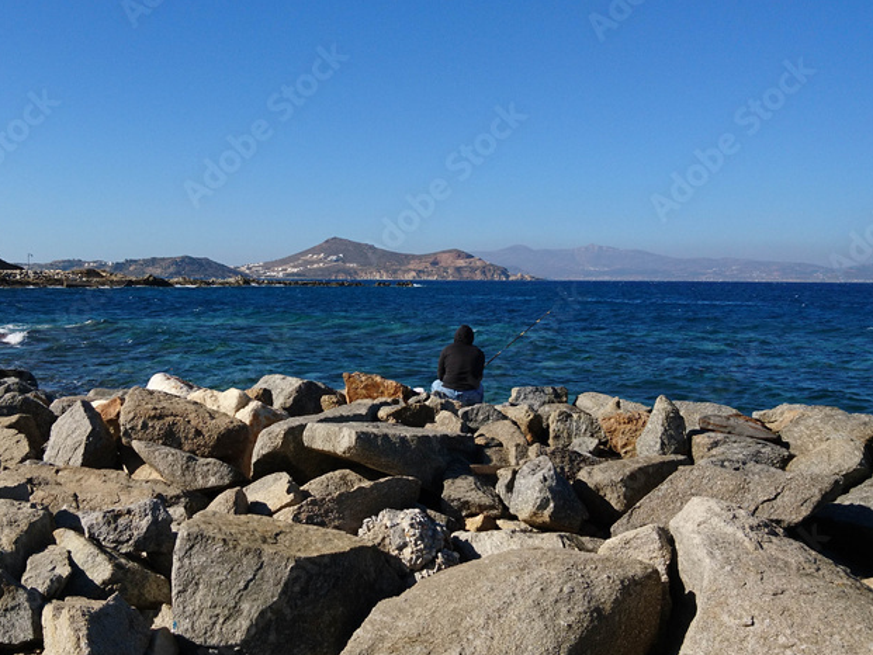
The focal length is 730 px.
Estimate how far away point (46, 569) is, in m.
3.570
